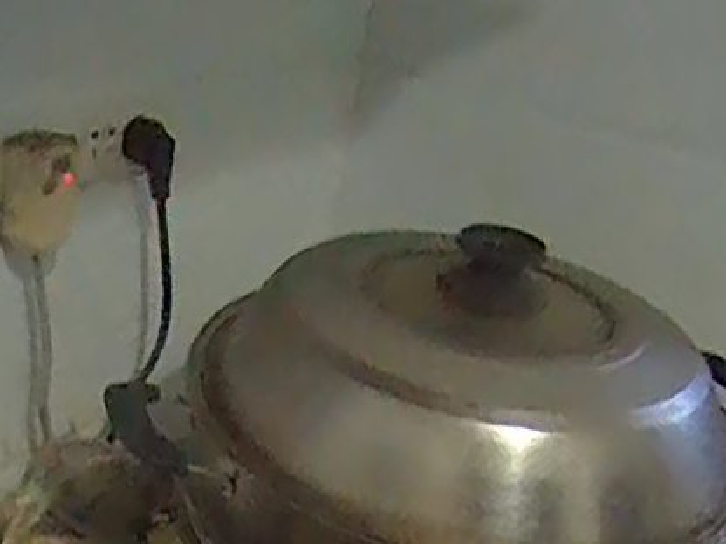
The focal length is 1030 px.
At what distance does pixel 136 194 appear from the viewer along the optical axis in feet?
2.83

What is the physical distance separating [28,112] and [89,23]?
0.382ft

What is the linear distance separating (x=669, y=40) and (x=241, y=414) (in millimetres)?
624

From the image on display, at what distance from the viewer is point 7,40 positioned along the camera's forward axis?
3.569ft

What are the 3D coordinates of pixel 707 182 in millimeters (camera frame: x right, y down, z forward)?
(361, -94, 1092)

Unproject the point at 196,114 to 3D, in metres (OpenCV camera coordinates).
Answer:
(-0.181, -0.172, 1.115)

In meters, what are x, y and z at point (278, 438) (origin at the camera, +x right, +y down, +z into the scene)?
(-0.051, 0.101, 0.621)

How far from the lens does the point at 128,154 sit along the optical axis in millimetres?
842

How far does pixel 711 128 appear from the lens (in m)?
1.03

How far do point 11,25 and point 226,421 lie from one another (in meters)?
0.63

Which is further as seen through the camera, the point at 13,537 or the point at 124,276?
the point at 124,276

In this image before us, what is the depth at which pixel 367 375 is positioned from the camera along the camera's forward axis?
0.59 meters

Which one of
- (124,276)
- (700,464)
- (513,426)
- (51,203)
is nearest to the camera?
(513,426)

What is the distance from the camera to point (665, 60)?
1043 millimetres

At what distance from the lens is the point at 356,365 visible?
0.60 meters

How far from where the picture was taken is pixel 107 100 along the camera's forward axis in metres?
1.11

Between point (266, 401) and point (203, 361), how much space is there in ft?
0.23

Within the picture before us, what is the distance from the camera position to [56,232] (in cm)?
77.0

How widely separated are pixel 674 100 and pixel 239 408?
63.0cm

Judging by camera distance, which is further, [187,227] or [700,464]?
[187,227]

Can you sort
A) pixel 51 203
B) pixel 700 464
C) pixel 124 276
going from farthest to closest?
pixel 124 276 > pixel 51 203 > pixel 700 464

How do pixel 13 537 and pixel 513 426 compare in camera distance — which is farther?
pixel 13 537

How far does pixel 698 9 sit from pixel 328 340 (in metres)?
0.57
